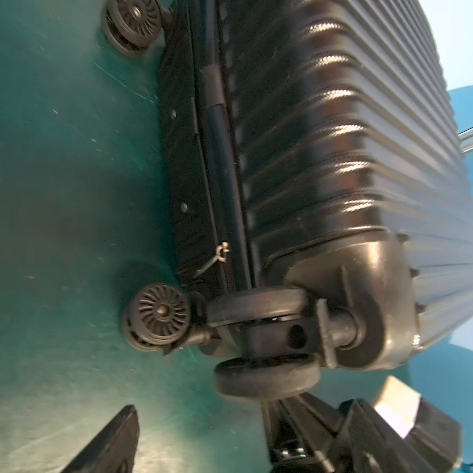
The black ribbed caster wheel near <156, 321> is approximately 6.4 centimetres in width.
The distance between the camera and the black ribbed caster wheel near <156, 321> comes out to 21.8 centimetres.
